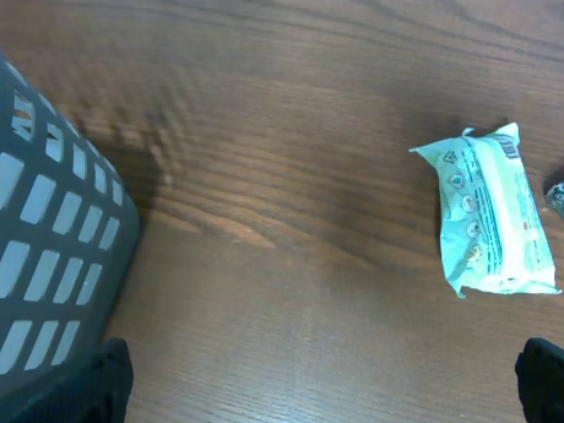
Query: Left of the end effector or right of it, where's the pale green packet at (497,259)? Answer in JSON.
Result: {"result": "right"}
Query: How much reach is still needed along the approach axis to get level with the pale green packet at (497,259)? Use centimeters. Answer in JSON.
Result: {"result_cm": 14.1}
